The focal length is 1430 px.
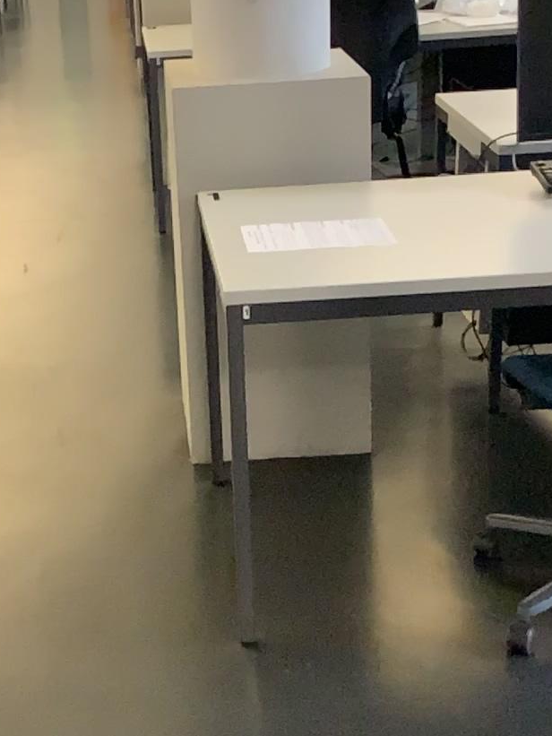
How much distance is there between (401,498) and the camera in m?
3.44

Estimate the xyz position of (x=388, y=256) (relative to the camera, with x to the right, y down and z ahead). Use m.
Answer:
(0.21, -0.21, 2.75)

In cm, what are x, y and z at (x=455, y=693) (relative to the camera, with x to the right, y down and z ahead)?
(33, 59, 265)

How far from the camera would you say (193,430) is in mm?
3675

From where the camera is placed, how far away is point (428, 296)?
259 cm

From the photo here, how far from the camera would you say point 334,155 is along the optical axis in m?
3.46

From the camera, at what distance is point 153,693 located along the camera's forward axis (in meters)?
2.67

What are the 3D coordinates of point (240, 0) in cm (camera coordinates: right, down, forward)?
(-8, -87, 339)

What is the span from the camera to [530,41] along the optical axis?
126 inches

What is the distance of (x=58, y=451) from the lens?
3.74m

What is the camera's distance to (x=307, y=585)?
3.04 meters

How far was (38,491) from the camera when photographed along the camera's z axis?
3.51 metres
